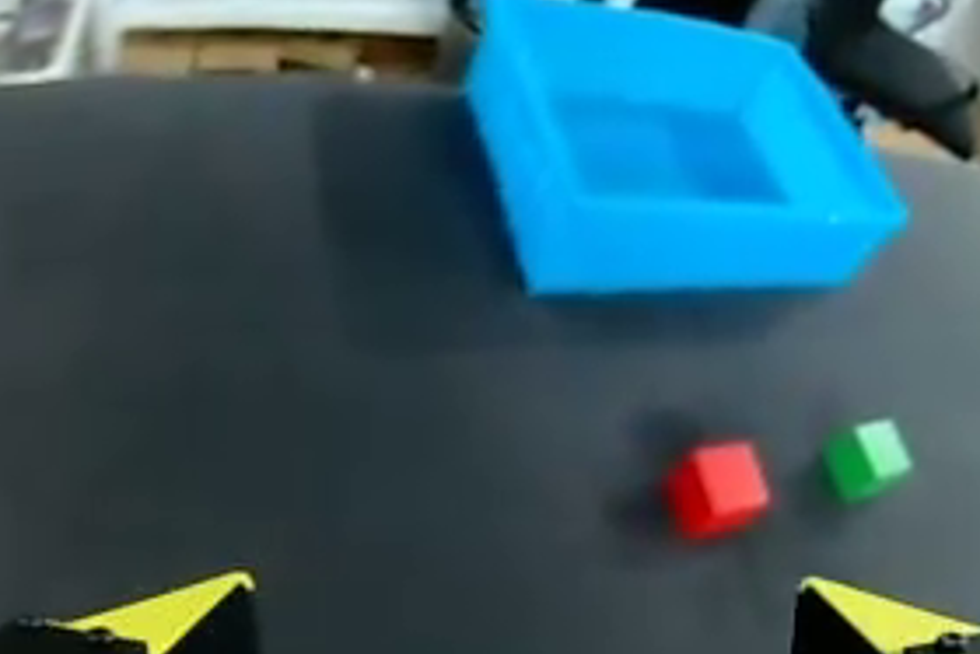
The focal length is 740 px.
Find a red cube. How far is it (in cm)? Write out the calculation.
Location: (715, 491)
Edges: (673, 504), (759, 475)
Size in pixels = sqrt((759 - 673)**2 + (504 - 475)**2) = 91 px
Actual size ~ 4.0 cm
Depth = focal length * actual size / size in pixels = 740 * 4.0 / 91 = 32.5 cm
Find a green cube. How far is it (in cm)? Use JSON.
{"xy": [869, 459], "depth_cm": 33.3}
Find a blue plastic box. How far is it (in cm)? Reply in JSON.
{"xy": [670, 152], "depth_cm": 46.4}
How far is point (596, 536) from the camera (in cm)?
29.9
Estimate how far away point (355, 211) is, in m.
0.36
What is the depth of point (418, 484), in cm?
29.0
